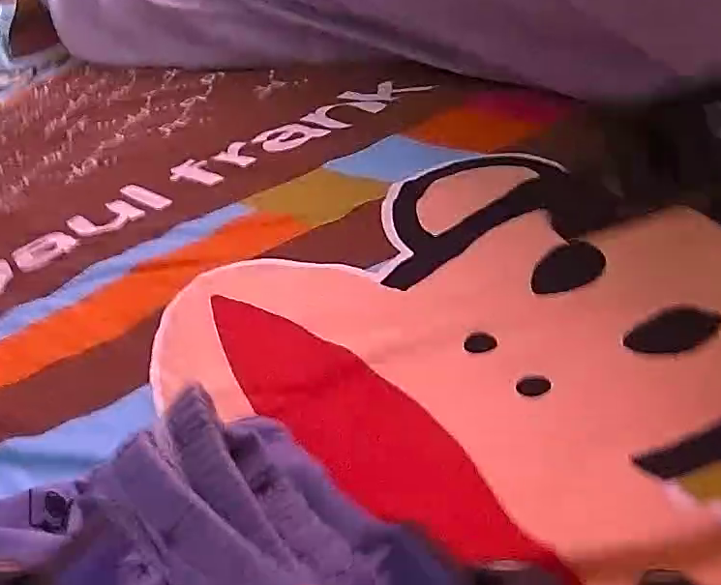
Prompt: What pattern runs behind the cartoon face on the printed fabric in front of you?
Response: Colourful stripes in shades such as orange, light blue and mustard run across a brown background.

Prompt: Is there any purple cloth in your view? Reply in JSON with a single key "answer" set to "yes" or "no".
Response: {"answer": "yes"}

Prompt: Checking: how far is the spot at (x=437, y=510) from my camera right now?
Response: 23.4 centimeters.

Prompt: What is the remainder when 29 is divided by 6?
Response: The remainder is 5.

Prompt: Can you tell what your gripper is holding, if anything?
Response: No, the gripper isn't clearly visible.

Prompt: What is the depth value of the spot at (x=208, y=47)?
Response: 79.8 centimeters.

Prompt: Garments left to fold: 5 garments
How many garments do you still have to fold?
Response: 5 garments

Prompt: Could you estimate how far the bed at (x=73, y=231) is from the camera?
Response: 51.4 centimeters.

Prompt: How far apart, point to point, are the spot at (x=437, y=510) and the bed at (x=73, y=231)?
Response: 39.0 centimeters.

